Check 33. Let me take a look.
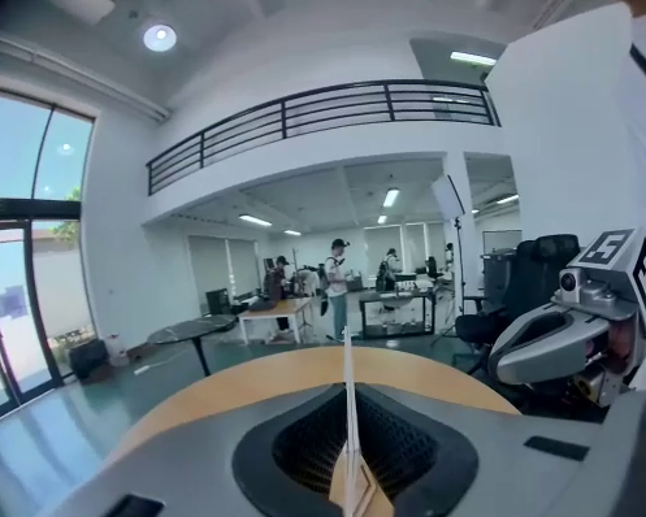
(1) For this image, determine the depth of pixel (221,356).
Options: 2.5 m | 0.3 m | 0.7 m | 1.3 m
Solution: 2.5 m
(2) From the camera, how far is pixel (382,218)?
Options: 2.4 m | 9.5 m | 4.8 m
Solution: 4.8 m
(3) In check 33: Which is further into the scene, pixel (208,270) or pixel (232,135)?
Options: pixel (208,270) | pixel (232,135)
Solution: pixel (208,270)
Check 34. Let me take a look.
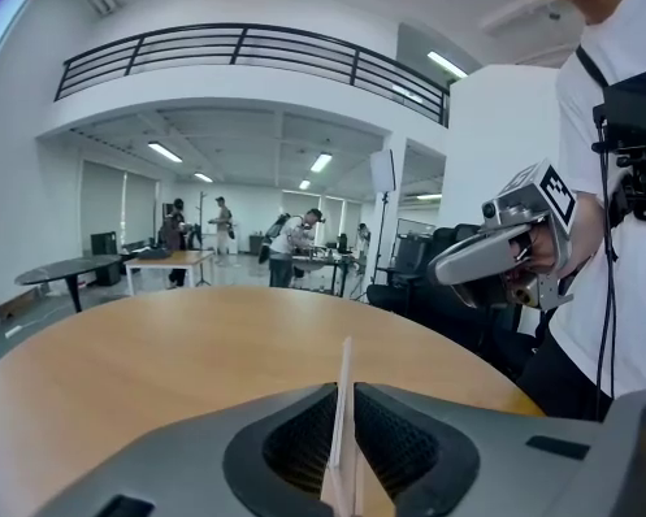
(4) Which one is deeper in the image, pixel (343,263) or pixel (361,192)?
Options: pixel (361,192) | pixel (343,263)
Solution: pixel (361,192)
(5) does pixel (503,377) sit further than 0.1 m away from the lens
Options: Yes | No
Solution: Yes
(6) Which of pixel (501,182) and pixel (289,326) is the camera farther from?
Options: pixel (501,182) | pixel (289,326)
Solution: pixel (501,182)
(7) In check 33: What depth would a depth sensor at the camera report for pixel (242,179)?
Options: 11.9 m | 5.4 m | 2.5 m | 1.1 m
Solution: 2.5 m
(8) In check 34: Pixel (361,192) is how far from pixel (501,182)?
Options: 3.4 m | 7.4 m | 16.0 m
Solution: 3.4 m
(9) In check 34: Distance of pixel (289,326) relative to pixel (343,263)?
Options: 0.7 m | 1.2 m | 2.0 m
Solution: 2.0 m
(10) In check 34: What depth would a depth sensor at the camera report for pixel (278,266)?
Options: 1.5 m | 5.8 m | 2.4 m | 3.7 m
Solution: 2.4 m
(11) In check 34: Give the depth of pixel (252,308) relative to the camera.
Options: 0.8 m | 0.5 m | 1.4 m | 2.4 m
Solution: 0.5 m
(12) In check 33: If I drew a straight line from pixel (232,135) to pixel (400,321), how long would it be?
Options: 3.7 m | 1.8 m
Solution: 3.7 m
